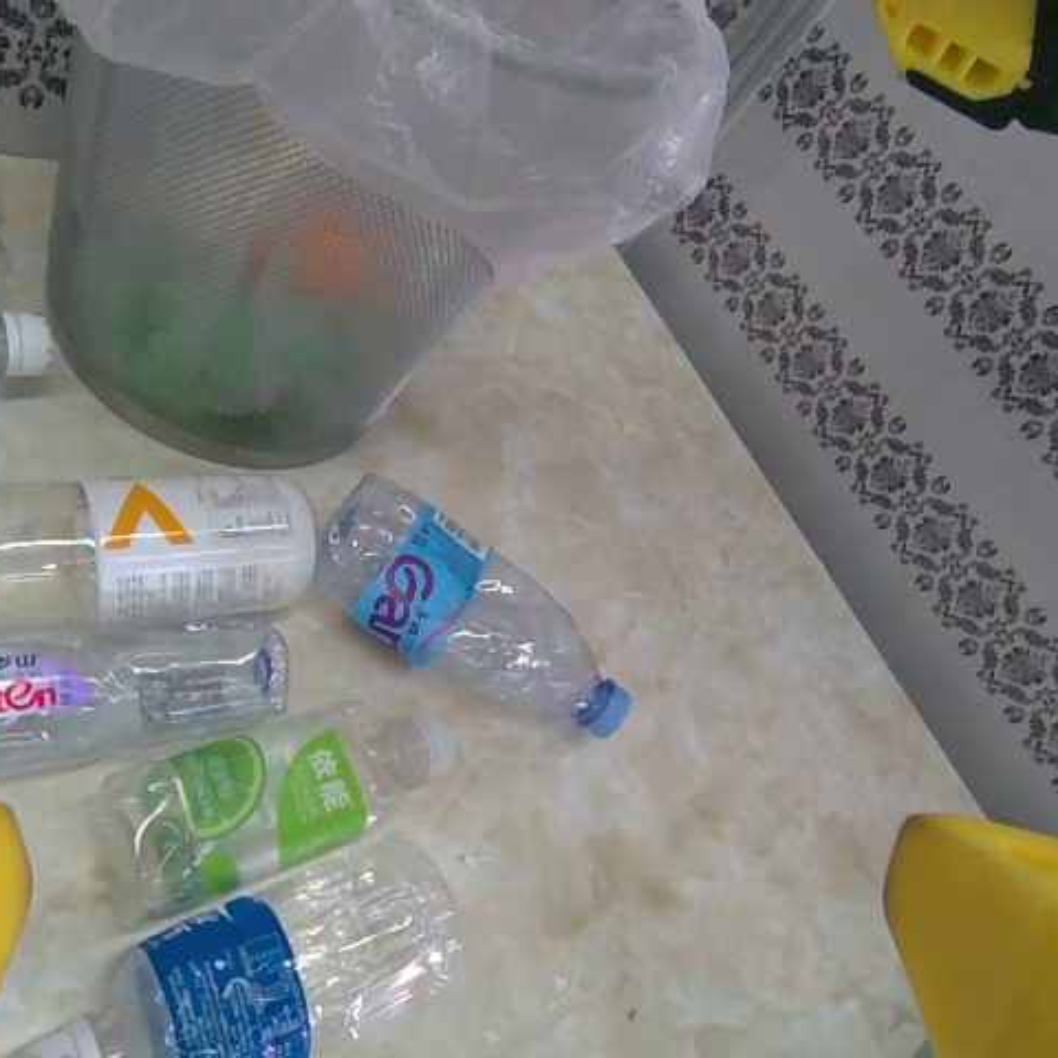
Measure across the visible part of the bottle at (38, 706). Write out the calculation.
Actual span ≈ 5.4 cm
Edge pixels: (35, 631), (41, 767)
Span in the image = sqrt((41 - 35)^2 + (767 - 631)^2) = 136 px
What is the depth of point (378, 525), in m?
0.455
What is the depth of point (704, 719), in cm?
56.8
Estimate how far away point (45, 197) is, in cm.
52.0
